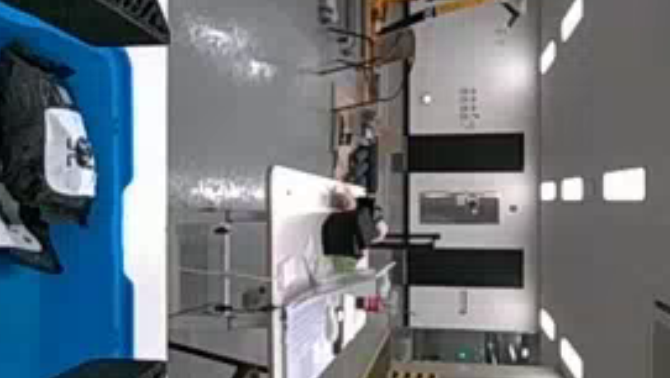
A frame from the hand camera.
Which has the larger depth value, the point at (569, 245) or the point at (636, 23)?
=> the point at (569, 245)
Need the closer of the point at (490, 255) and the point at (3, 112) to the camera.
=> the point at (3, 112)
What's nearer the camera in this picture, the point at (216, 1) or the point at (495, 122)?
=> the point at (216, 1)
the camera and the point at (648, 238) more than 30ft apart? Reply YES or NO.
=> NO
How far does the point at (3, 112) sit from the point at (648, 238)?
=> approximately 15.6ft
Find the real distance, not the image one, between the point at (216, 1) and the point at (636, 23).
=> approximately 12.2ft
